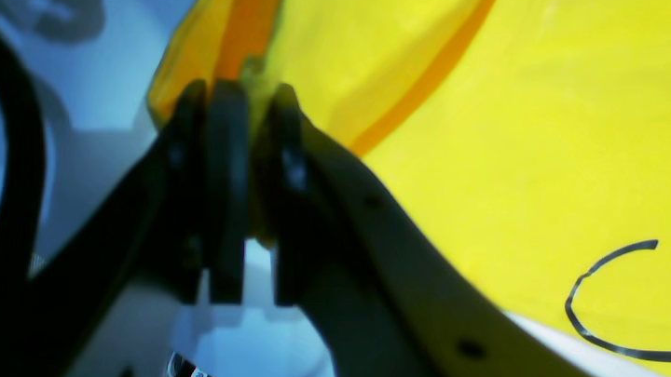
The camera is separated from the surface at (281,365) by 10 inches.
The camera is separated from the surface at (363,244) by 3 inches.
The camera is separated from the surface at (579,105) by 9 inches.
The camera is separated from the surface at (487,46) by 8 inches.
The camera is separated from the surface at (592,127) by 9 inches.
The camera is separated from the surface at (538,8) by 8 inches.
